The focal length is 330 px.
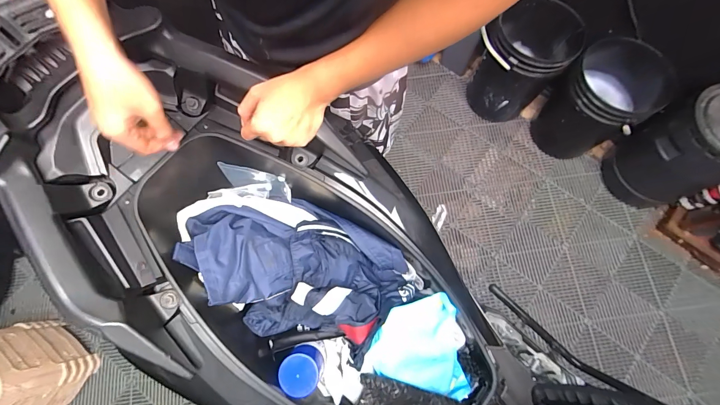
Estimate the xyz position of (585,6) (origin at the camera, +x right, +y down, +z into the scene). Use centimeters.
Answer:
(74.6, -64.9, 107.9)

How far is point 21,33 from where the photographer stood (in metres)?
0.445

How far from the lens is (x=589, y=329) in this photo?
48.02 inches

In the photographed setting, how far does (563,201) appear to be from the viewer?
53.36 inches

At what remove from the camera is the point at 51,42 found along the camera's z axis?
46.2 cm

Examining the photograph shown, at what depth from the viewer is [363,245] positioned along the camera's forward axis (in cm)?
57.2

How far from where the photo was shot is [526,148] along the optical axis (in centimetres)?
140.6

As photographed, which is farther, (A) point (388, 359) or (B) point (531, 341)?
(B) point (531, 341)

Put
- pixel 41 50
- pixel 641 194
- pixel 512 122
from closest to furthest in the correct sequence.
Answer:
1. pixel 41 50
2. pixel 641 194
3. pixel 512 122

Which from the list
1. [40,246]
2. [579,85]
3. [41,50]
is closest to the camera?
[40,246]

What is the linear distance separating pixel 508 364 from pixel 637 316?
2.899 feet

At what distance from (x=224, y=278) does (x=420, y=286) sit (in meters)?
0.359

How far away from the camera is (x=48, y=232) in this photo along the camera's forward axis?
42.4 centimetres

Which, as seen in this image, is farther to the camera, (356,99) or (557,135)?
(557,135)

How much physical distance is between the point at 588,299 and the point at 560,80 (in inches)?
32.99

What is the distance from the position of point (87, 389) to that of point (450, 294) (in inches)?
57.12

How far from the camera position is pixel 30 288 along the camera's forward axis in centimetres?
131.4

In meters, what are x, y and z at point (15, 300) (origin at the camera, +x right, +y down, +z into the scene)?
(-1.350, 0.384, 1.281)

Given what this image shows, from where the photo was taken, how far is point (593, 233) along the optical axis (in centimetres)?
129.2

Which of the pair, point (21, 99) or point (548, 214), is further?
point (548, 214)

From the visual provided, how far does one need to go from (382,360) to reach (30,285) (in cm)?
155.4

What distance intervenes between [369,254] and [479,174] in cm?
96.3

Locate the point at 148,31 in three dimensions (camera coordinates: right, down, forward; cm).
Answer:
(-30.1, -24.3, 46.4)
